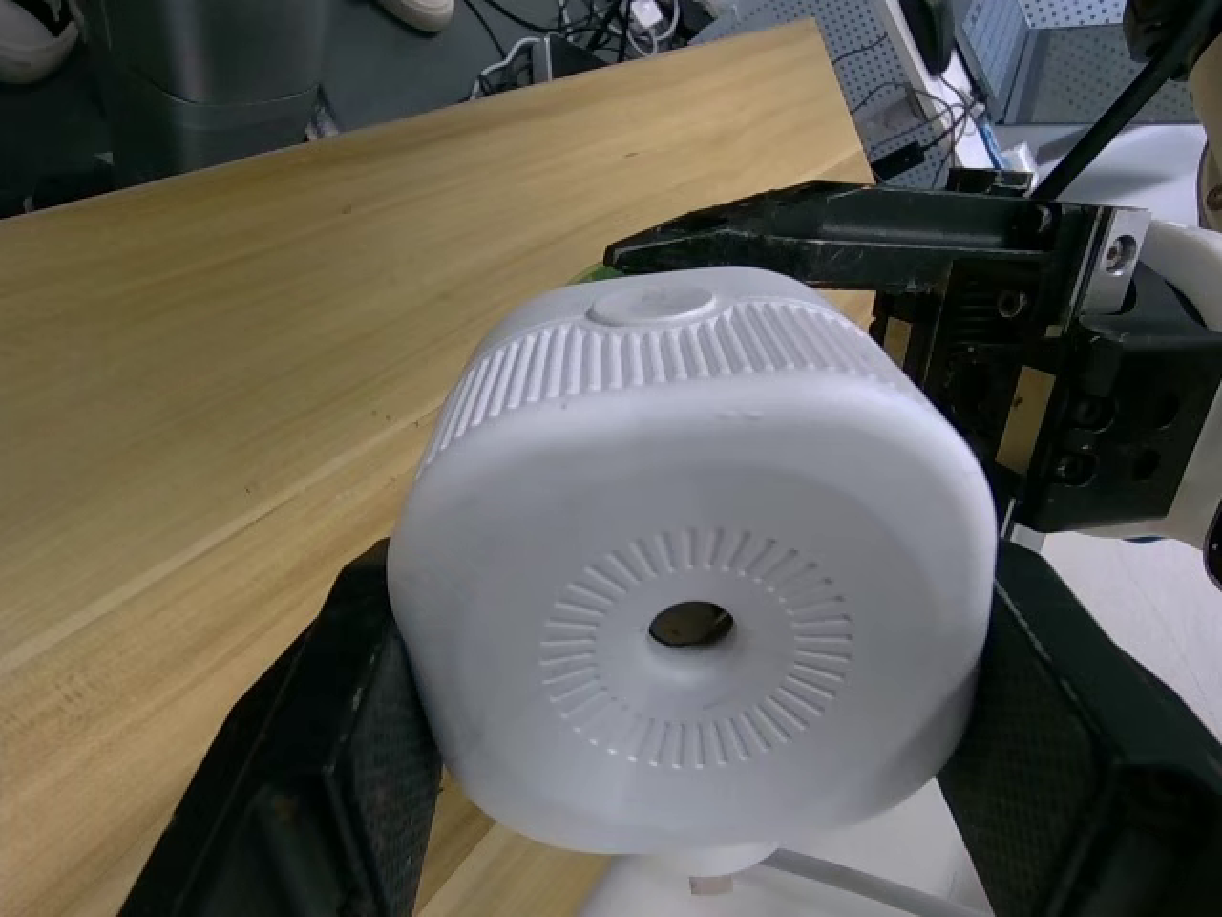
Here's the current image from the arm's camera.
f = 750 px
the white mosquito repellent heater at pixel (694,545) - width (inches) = 2.1
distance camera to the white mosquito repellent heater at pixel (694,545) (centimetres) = 6.8
